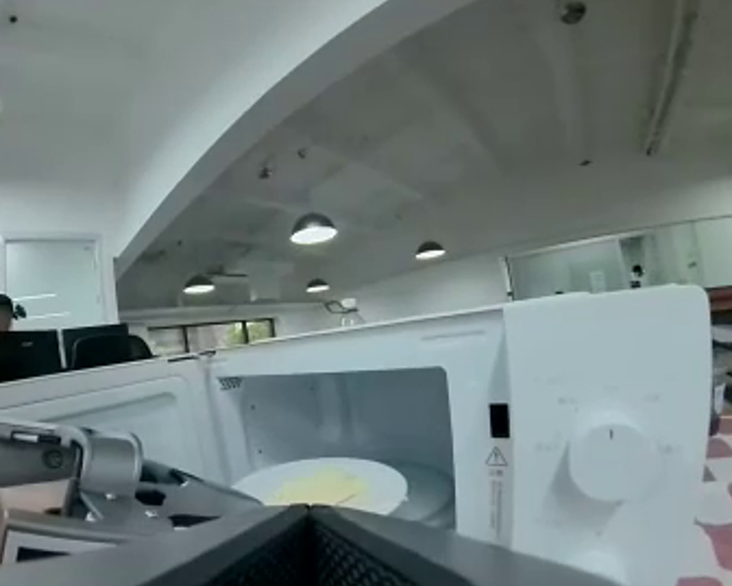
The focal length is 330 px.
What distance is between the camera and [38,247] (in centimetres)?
221.4

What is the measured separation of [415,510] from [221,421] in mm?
246

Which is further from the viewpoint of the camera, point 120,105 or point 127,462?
point 120,105

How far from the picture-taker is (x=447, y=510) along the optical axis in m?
0.288

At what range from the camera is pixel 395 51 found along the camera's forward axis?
8.707 ft

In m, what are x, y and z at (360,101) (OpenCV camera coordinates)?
(-0.016, -1.988, 3.272)

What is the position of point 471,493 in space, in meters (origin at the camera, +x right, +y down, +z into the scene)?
(0.076, 0.133, 0.196)

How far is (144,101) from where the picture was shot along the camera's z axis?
238.5 cm

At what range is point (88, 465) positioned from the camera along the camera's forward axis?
0.098 metres

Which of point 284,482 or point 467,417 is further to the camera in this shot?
point 284,482

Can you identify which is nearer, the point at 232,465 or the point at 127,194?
the point at 232,465

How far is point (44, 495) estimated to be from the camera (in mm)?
81

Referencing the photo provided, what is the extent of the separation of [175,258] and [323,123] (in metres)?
3.564

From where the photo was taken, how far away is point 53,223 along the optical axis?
2.338 meters

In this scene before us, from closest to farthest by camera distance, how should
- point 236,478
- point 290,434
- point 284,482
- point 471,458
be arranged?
point 471,458 → point 284,482 → point 236,478 → point 290,434

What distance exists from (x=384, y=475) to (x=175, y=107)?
8.982 ft

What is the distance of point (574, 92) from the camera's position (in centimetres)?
330.6

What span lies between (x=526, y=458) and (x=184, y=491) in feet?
0.608

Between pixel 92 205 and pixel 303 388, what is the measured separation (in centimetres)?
356.8

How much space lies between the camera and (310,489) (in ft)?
0.805

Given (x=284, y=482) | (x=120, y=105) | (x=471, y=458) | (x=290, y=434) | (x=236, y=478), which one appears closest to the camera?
(x=471, y=458)

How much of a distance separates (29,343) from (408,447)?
1.590 meters

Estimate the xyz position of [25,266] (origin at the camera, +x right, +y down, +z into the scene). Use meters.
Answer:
(-3.061, -0.390, 2.094)
